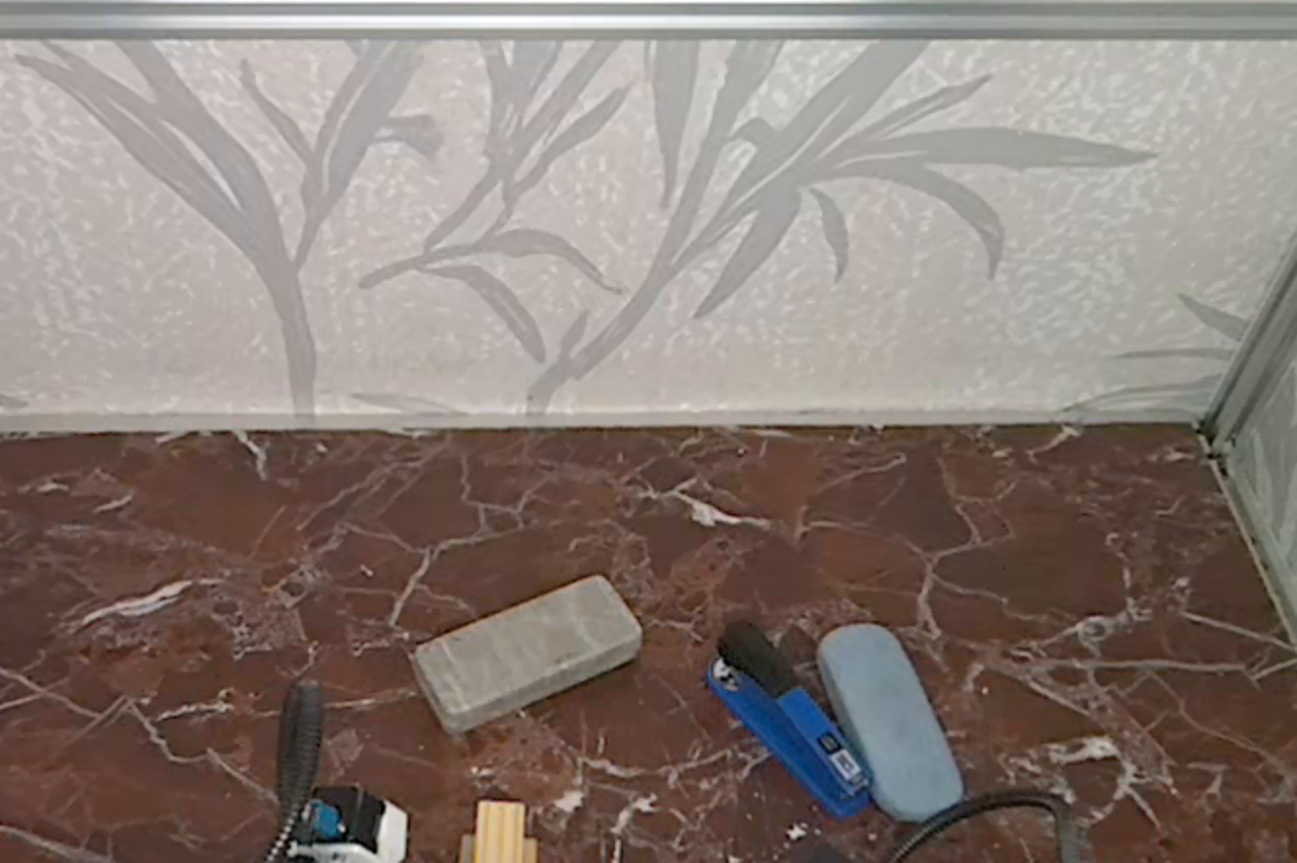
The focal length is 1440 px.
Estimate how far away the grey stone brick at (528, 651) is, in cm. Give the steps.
True size ≈ 17.4 cm
Opposite edges: (420, 692), (637, 610)
Size in the image = √((637 - 420)² + (692 - 610)²) = 232 px
Distance from the camera = focal length × true size / size in the image = 1440 × 17.4 / 232 = 108.0 cm
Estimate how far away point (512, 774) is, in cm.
102.4
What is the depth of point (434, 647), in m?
1.05
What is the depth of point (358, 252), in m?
1.15
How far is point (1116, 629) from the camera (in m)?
1.11
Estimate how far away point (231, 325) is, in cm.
120.6
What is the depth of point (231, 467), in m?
1.22
